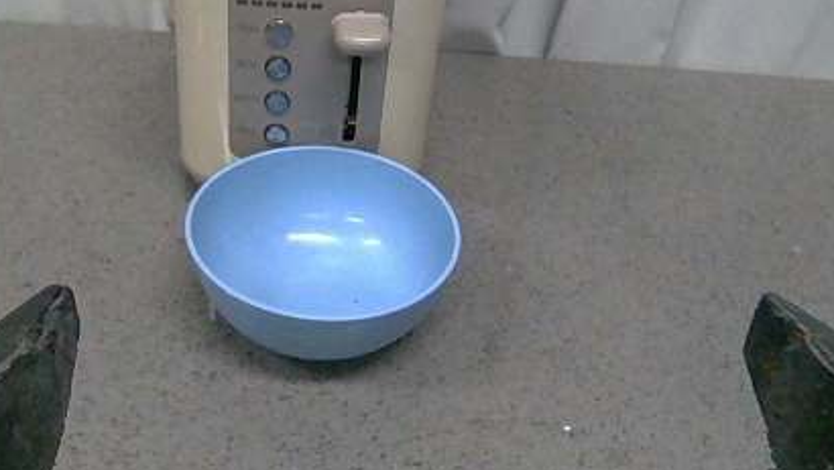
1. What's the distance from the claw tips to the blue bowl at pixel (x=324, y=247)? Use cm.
36.3 centimetres
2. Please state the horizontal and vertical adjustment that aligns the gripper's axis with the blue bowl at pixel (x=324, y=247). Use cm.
left by 1.3 centimetres, down by 20.3 centimetres
